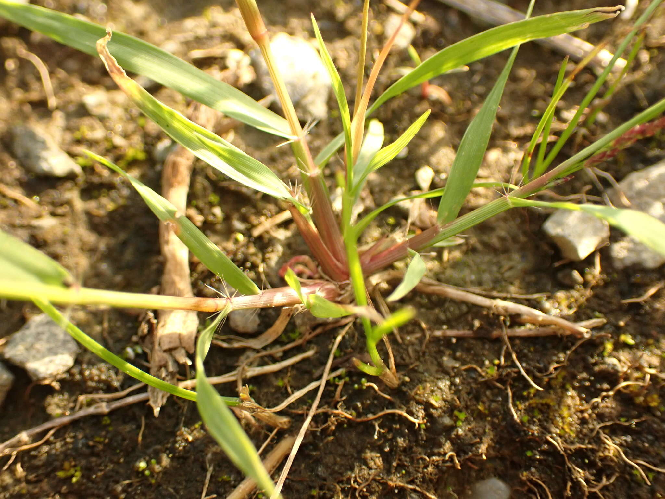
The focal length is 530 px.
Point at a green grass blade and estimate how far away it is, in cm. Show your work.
Pixel: (477, 53)
Endpoints: (314, 159), (612, 10)
Size in the image = sqrt((612 - 314)^2 + (159 - 10)^2) = 333 px
Actual size ≈ 6.0 cm
Depth = focal length * actual size / size in the image = 530 * 6.0 / 333 = 9.5 cm
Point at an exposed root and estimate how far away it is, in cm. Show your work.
Pixel: (517, 361)
Endpoints: (501, 322), (538, 390)
Size in the image = sqrt((538 - 501)^2 + (390 - 322)^2) = 77 px
Actual size ≈ 1.6 cm
Depth = focal length * actual size / size in the image = 530 * 1.6 / 77 = 11.0 cm
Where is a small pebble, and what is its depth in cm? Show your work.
Pixel: (297, 74)
Endpoints: (271, 41), (327, 115)
Size in the image = sqrt((327 - 271)^2 + (115 - 41)^2) = 93 px
Actual size ≈ 2.4 cm
Depth = focal length * actual size / size in the image = 530 * 2.4 / 93 = 13.7 cm
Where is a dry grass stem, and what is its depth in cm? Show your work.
Pixel: (174, 273)
Endpoints: (158, 414), (193, 105)
Size in the image = sqrt((193 - 158)^2 + (414 - 105)^2) = 311 px
Actual size ≈ 6.8 cm
Depth = focal length * actual size / size in the image = 530 * 6.8 / 311 = 11.6 cm
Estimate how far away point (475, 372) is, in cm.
11.3
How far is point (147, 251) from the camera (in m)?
0.13
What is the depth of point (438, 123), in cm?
13.8
